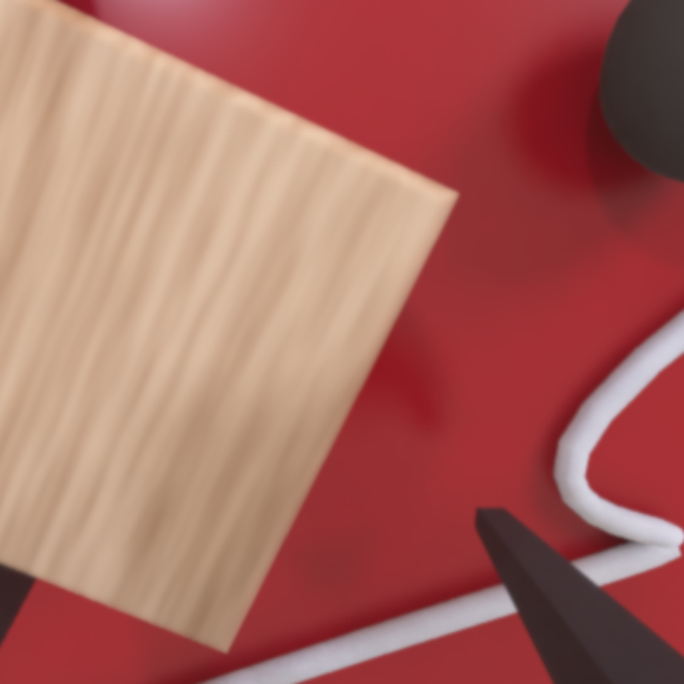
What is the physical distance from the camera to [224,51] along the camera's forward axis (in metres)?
0.101

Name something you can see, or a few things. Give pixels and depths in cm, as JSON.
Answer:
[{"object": "block", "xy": [99, 301], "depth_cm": 4.3}]

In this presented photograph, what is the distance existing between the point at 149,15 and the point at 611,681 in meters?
0.132

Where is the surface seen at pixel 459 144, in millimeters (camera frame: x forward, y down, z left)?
(110, -43, -25)

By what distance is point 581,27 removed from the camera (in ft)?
0.350

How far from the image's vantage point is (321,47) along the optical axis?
0.103 metres

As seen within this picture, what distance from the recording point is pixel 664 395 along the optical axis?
13.0cm

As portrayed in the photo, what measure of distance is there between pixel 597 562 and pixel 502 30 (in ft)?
0.403

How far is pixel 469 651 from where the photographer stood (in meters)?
0.143

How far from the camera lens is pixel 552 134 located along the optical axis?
112 millimetres

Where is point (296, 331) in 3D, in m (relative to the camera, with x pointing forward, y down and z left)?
(0.045, -0.001, 0.004)

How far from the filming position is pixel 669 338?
120 mm

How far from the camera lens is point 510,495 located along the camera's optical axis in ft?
0.436
